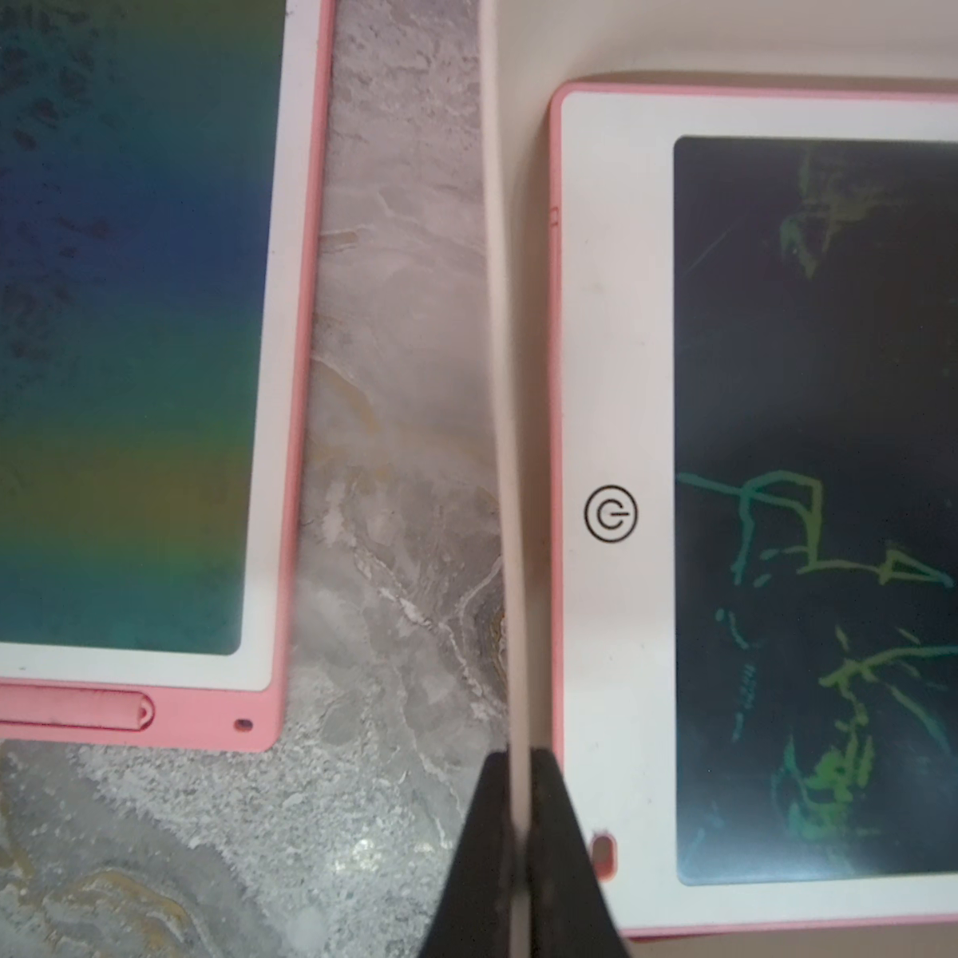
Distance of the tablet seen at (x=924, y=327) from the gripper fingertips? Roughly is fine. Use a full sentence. Measured from the fingertips, the tablet seen at (x=924, y=327) is 13 cm away.
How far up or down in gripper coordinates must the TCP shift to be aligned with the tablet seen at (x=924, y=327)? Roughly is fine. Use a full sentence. For the arm to point straight at the tablet seen at (x=924, y=327), its up/down shift in the gripper's frame is 6 cm up.
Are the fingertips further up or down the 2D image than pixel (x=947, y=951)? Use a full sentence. The fingertips are further up in the 2D image.
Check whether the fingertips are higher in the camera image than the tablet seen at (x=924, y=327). No.
